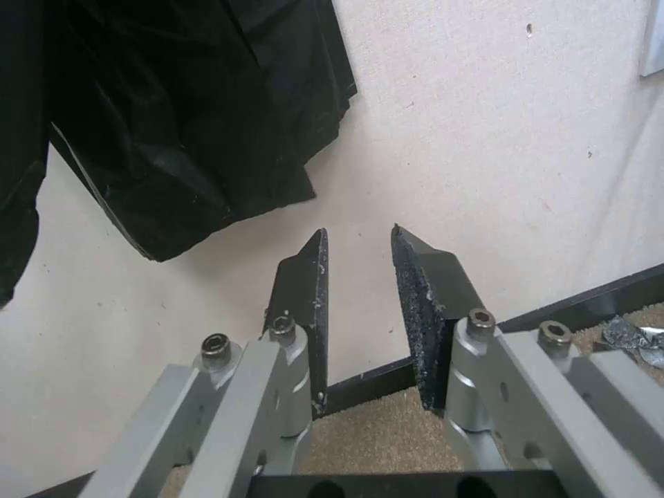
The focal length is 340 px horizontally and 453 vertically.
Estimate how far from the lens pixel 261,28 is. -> 25.3 cm
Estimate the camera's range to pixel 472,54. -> 31.6 cm
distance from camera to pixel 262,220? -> 39.9 cm
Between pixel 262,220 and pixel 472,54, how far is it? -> 25.8 cm
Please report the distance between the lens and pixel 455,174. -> 38.1 cm
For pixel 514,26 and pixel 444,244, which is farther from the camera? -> Pixel 444,244
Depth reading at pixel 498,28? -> 30.6 cm
